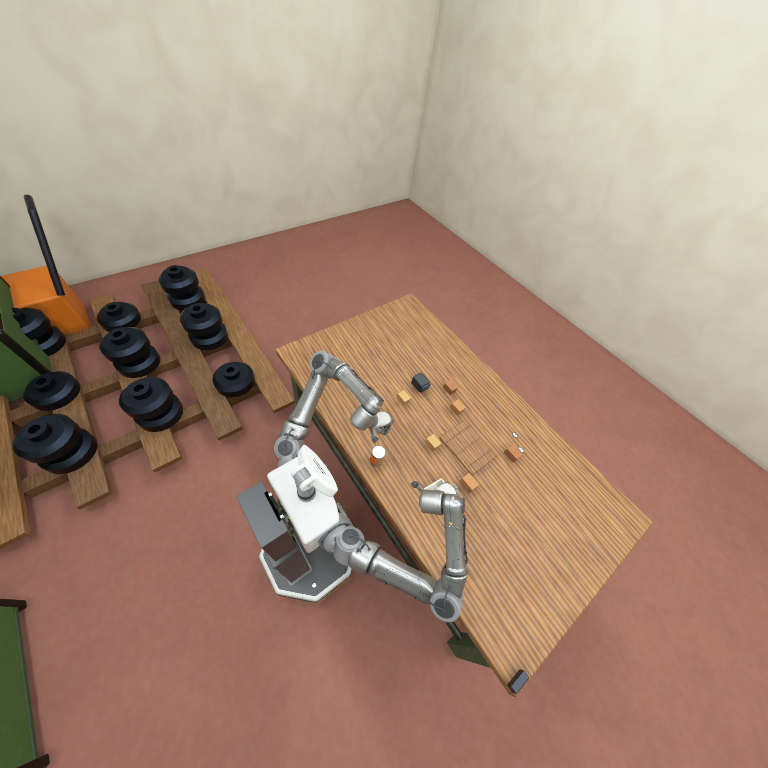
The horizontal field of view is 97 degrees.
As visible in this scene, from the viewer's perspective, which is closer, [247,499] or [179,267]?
[247,499]

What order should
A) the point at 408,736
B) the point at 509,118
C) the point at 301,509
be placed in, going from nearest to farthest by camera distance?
the point at 301,509
the point at 408,736
the point at 509,118

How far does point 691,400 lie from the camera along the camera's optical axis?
123.99 inches

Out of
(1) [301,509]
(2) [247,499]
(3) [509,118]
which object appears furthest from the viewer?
(3) [509,118]

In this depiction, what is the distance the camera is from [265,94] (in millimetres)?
3112

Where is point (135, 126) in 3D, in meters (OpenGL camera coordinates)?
(-2.042, 2.116, -2.752)

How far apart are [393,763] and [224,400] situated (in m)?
2.347

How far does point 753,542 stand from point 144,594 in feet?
13.866

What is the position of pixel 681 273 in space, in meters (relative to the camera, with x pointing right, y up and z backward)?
(2.492, 0.926, -2.805)

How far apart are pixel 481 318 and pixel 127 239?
3.659m

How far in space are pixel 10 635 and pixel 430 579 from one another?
7.162ft

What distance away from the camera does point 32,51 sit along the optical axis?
221.4 cm

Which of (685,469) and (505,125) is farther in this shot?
(505,125)

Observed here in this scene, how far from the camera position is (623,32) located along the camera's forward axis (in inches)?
97.46

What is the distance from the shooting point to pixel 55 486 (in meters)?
2.209

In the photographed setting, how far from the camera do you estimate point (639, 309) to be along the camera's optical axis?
3.173 meters

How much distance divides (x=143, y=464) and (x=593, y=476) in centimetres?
288.7

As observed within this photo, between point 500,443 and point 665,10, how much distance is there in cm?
315.6

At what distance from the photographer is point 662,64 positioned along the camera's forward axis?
7.834 ft

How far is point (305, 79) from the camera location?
3.213 metres

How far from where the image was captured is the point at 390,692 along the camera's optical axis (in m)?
1.819

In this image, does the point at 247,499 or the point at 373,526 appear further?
the point at 373,526

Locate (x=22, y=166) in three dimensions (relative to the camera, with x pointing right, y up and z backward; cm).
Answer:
(-274.5, 165.1, -254.3)
